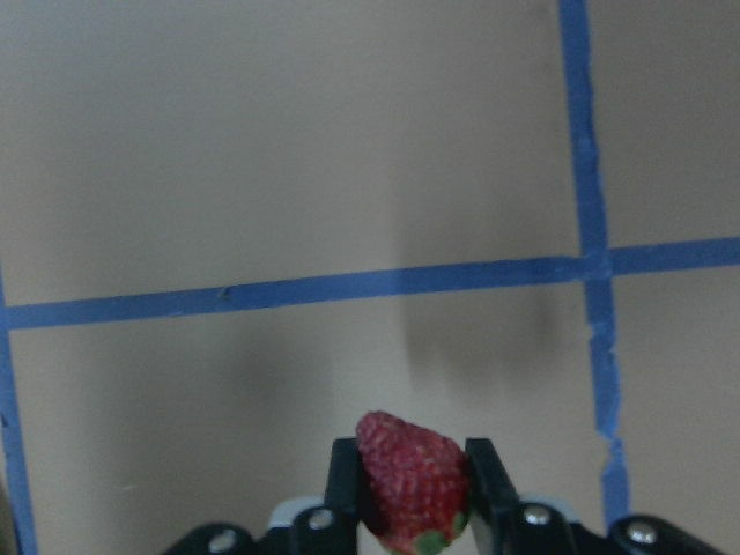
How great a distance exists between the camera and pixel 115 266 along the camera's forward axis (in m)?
0.214

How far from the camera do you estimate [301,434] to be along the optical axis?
0.209 meters

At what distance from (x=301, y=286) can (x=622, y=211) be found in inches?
4.73

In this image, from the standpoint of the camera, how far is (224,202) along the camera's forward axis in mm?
207

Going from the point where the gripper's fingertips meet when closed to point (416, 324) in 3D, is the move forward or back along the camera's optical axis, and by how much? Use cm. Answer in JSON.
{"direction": "forward", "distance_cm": 4.1}

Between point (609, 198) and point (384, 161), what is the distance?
8.2 cm

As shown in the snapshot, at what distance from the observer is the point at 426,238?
19.9cm

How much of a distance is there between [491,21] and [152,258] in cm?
15.6

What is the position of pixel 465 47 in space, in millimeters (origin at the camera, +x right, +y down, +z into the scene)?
(34, -84, 194)

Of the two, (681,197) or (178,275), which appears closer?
(681,197)

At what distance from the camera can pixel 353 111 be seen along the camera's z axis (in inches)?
7.86

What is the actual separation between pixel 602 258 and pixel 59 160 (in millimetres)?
213

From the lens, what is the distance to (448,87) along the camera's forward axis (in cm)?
19.5

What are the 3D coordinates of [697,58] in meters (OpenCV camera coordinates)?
(0.113, -0.077, 0.185)

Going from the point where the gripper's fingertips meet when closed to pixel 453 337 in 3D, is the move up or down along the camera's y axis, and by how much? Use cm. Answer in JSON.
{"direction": "up", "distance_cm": 3.6}

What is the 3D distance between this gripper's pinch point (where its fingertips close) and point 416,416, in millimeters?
43

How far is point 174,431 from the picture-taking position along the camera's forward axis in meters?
0.215

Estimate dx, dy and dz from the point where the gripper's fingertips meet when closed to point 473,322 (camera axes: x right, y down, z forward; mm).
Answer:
(26, -42, 39)

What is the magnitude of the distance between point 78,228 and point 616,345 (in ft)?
0.695

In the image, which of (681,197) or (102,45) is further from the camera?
(102,45)

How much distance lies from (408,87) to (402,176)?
0.106 ft

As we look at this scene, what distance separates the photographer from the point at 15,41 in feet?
0.700

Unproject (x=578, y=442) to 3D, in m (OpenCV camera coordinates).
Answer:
(0.076, 0.060, 0.197)

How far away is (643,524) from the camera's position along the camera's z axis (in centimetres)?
10.5

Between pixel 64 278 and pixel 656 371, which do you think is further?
pixel 64 278
